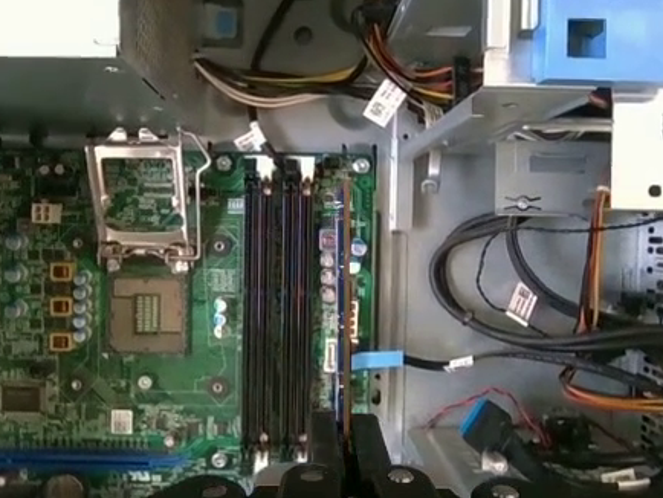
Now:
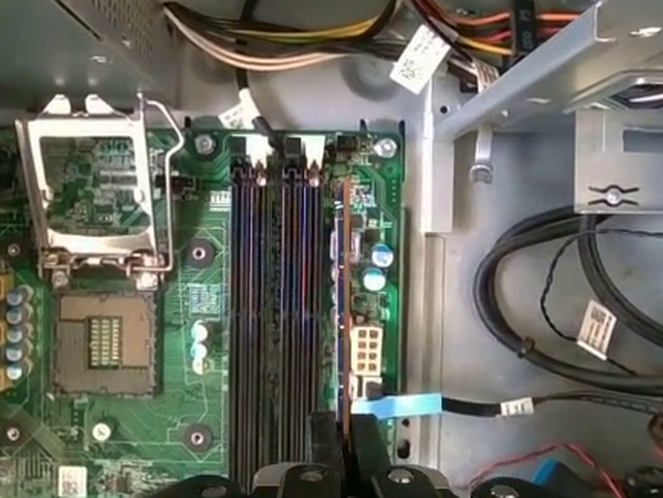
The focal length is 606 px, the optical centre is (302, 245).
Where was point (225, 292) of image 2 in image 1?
[239, 275]
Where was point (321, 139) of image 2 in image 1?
[312, 160]
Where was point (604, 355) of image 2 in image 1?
[526, 322]
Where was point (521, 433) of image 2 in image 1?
[465, 381]
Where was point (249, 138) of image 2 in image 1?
[259, 159]
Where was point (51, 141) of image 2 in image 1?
[108, 161]
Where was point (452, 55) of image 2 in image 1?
[410, 98]
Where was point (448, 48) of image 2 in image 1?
[405, 95]
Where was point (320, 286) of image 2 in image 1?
[311, 270]
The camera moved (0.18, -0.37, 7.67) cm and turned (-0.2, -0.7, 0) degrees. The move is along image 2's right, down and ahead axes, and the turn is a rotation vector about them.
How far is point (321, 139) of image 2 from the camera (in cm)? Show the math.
Match in image 1: (312, 160)
Lens distortion: small
With the camera's turn undone = (312, 160) rotated by (0.2, 0.7, 0) degrees = (319, 158)
Parallax in y = 158 - 139 = 19 px
Pixels from centre = 158 - 245 = -87 px
Depth = (focal length * move down - pixels from centre * move ahead) / parallax = (606 * (-0.37) - (-87) * 7.67) / 19 = (-224.22 - (-667.29)) / 19 = 443.07 / 19 = 23.3 cm
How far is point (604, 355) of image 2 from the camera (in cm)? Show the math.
Match in image 1: (526, 322)
Lens distortion: small
With the camera's turn undone = (526, 322) rotated by (0.2, 0.7, 0) degrees = (534, 320)
Parallax in x = 534 - 604 = -70 px
Pixels from centre = 534 - 302 = 232 px
Depth = (focal length * move right - pixels from centre * move ahead) / parallax = (606 * 0.18 - 232 * 7.67) / (-70) = (109.08 - 1779.44) / (-70) = -1670.36 / (-70) = 23.9 cm
